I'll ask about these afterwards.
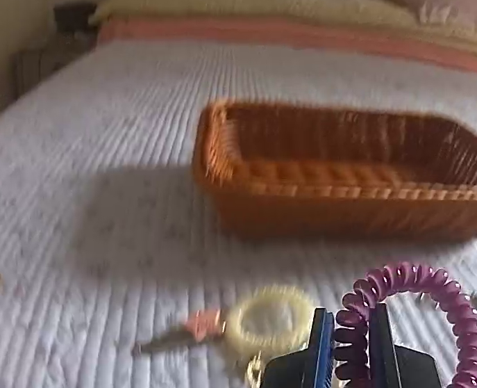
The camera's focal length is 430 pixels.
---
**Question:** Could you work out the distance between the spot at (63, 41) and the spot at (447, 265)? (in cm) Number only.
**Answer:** 178.6

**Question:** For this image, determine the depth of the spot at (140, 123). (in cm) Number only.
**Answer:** 55.4

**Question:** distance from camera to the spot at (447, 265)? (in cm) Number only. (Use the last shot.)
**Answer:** 31.0

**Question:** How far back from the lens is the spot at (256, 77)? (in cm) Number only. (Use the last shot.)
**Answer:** 80.6

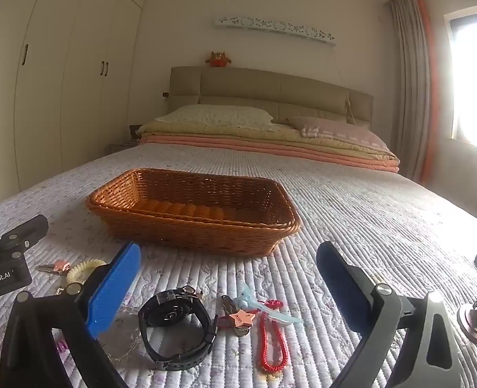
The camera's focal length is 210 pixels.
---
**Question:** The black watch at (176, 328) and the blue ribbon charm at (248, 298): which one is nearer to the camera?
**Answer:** black watch

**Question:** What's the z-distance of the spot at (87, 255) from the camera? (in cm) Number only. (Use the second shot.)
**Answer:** 22.3

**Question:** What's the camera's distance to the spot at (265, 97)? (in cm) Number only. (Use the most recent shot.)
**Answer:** 163.1

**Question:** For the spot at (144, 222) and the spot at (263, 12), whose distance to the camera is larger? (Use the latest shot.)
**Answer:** spot at (263, 12)

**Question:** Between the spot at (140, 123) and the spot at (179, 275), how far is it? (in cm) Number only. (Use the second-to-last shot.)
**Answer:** 31.0

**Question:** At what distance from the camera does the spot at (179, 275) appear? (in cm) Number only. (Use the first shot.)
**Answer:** 29.7

